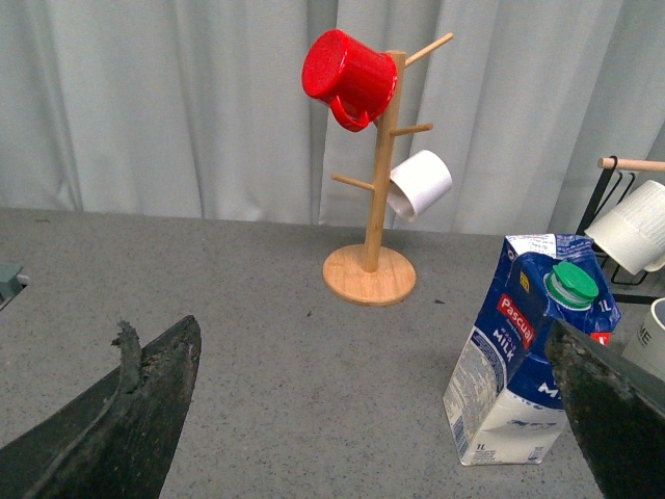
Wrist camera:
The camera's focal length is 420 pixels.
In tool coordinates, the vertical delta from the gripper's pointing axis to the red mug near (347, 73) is 23 mm up.
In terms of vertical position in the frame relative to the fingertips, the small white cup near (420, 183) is further up.
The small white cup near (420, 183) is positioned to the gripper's right.
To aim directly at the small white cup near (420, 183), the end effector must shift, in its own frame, down.
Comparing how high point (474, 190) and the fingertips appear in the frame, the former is higher.
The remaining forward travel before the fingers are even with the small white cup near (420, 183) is 395 mm.
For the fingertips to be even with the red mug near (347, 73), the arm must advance 328 mm.
